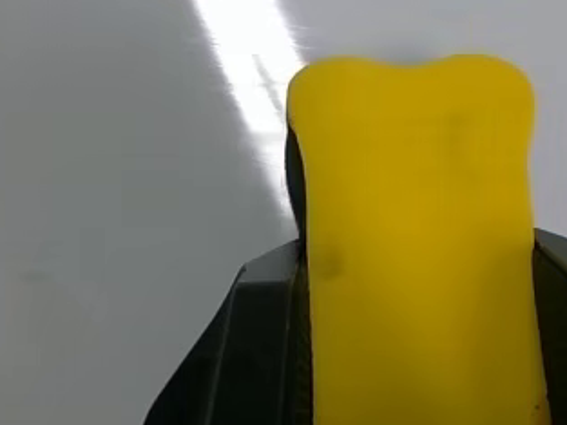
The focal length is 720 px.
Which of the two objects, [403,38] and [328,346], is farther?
[403,38]

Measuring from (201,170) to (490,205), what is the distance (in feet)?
0.169

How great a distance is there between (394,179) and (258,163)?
0.122 feet

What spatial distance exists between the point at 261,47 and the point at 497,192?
5.5cm

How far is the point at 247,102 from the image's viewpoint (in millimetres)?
124

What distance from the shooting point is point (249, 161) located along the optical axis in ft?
0.399

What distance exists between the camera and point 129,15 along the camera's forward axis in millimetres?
126

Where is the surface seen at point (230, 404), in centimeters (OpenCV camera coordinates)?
(-0.5, 1.7, 6.6)

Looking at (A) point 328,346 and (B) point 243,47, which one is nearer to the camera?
(A) point 328,346

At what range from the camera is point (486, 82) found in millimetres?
95

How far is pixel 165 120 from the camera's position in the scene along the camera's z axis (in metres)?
0.123

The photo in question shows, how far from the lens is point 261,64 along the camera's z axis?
12.5cm

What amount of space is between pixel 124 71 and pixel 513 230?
7.2 centimetres

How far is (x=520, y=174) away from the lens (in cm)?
9.0

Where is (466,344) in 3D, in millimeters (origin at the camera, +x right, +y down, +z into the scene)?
(21, 15, 81)

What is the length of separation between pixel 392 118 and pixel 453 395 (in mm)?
36

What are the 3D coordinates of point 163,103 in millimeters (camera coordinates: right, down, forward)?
(-20, -19, 123)

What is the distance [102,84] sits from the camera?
0.124 meters

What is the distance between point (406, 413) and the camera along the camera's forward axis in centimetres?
7.9

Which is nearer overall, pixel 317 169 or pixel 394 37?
pixel 317 169
